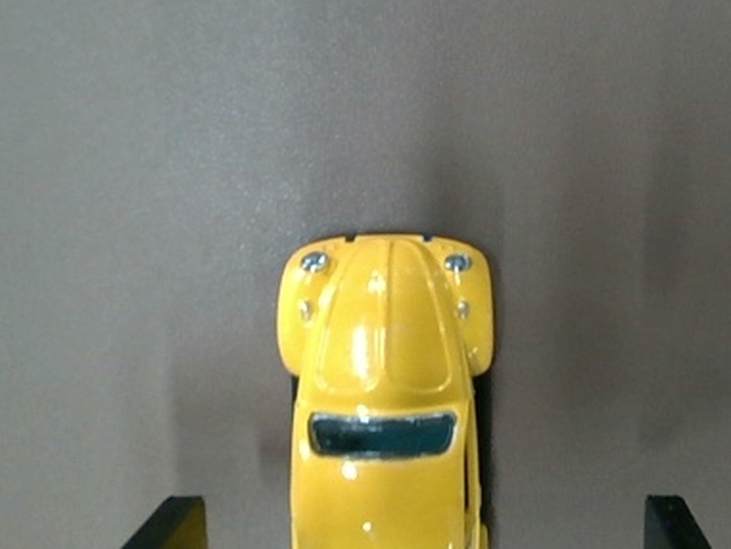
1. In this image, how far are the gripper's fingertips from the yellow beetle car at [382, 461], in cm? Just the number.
2.3
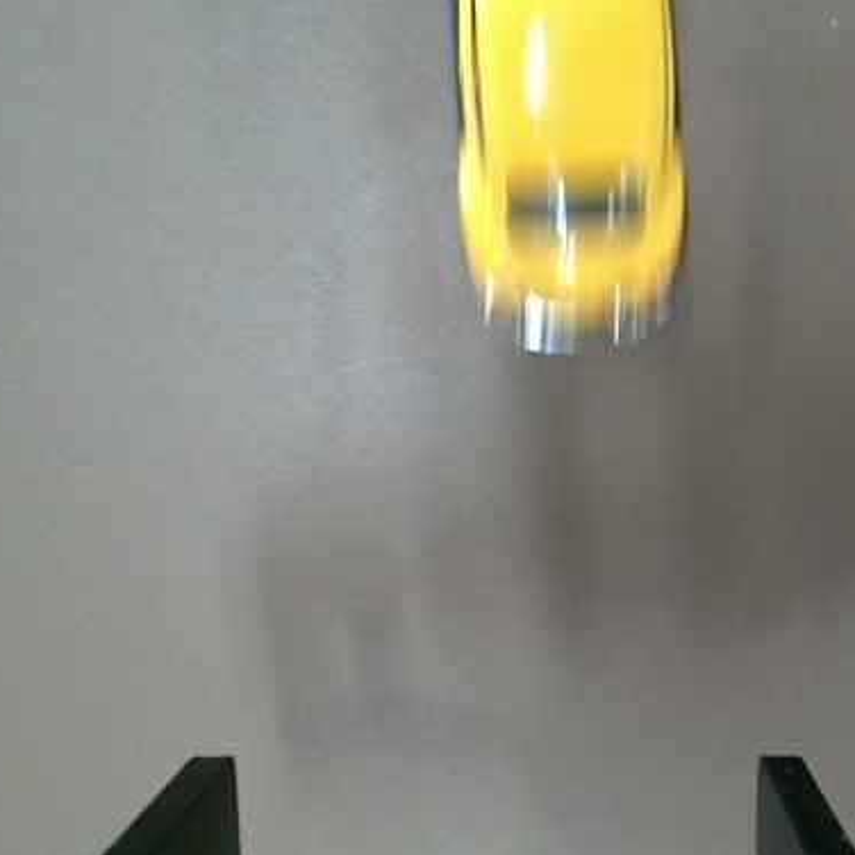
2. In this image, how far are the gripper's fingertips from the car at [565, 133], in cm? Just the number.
12.0
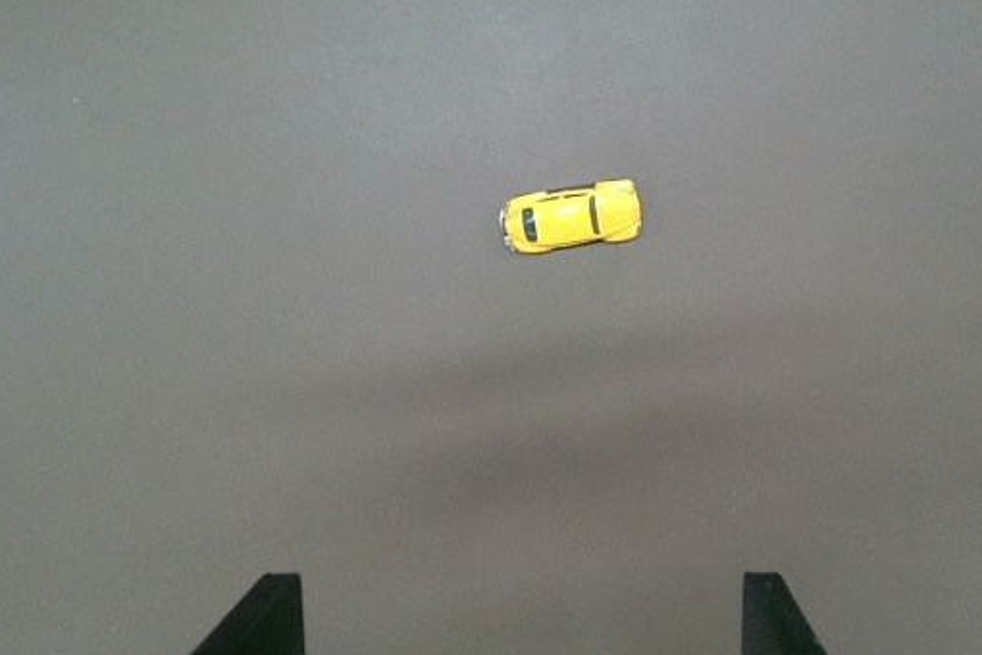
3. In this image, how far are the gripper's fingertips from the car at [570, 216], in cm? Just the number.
42.4
